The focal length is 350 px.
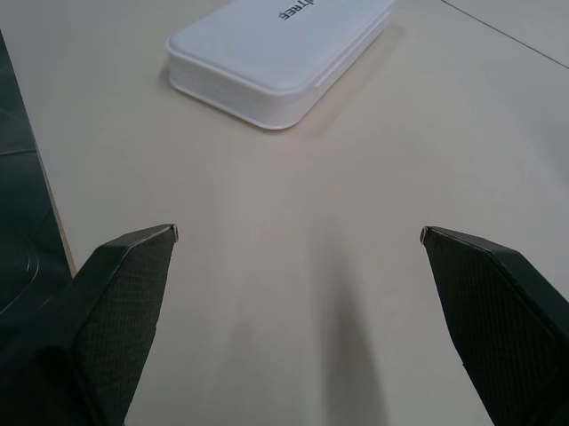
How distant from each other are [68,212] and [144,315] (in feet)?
0.334

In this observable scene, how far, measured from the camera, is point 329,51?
0.649ft

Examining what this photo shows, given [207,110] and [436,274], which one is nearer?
[436,274]

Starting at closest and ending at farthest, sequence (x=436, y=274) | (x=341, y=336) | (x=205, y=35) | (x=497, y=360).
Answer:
(x=497, y=360) < (x=436, y=274) < (x=341, y=336) < (x=205, y=35)

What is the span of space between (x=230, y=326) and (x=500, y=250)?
0.307 feet

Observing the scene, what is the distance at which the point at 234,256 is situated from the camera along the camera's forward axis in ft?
0.485

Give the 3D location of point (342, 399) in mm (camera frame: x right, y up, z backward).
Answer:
(22, -65, -120)

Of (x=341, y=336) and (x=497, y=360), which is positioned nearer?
(x=497, y=360)

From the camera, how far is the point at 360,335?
13.3cm

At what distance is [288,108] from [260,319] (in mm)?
109

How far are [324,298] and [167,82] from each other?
0.536ft

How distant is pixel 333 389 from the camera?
0.400 ft

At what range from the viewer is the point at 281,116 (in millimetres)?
188

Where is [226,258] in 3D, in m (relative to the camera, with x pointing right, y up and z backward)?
(-0.022, -0.019, -0.146)

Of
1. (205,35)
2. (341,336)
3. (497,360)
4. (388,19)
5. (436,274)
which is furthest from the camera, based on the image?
(388,19)

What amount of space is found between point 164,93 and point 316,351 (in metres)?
0.170

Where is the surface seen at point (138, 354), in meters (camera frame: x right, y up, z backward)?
(-0.030, -0.030, -0.074)

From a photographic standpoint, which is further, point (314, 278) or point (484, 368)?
point (314, 278)

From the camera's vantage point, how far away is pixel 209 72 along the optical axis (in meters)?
0.183

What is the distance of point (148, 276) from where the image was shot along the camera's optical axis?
8.1cm

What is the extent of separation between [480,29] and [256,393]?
1.138 ft

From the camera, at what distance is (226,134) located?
195 millimetres

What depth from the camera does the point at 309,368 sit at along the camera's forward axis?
0.125m
